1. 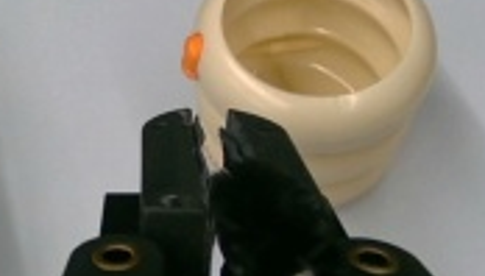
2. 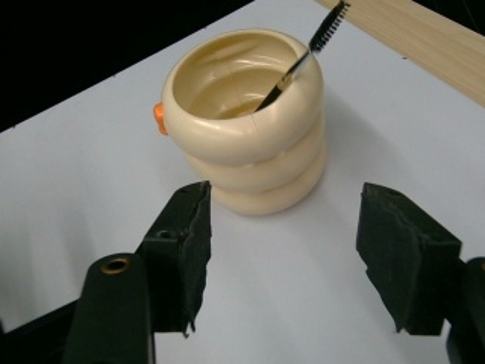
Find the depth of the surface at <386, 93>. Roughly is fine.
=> Around 29 cm.
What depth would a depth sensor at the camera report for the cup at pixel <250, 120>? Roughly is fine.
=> Around 18 cm.
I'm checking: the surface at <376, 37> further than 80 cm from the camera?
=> No.
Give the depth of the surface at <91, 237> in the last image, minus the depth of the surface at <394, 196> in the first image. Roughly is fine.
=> -5 cm.
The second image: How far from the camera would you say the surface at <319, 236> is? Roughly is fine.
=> Around 24 cm.
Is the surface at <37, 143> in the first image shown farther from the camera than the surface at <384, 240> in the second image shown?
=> Yes.
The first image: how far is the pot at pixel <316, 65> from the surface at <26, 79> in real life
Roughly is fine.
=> Around 18 cm.
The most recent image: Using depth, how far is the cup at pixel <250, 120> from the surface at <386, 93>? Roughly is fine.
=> Around 17 cm.
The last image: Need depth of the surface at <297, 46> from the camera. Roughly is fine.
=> Around 20 cm.
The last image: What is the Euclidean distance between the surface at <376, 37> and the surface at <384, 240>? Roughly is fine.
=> Around 36 cm.
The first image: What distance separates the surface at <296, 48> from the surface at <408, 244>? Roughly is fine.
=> Around 12 cm.
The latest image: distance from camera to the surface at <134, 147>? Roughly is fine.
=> Around 33 cm.
